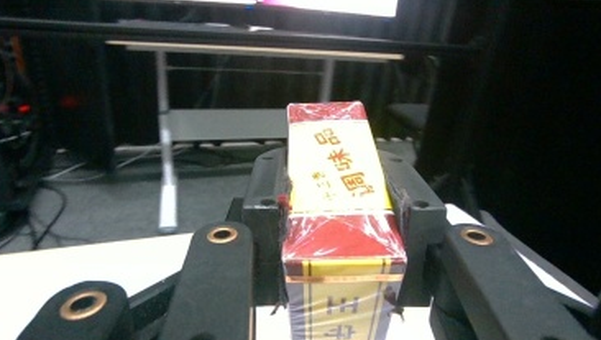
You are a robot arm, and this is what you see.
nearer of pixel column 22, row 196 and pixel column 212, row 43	Pixel column 212, row 43
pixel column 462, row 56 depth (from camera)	1.26 m
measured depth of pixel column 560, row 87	1.08 m
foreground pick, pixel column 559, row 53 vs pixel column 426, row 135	Pixel column 559, row 53
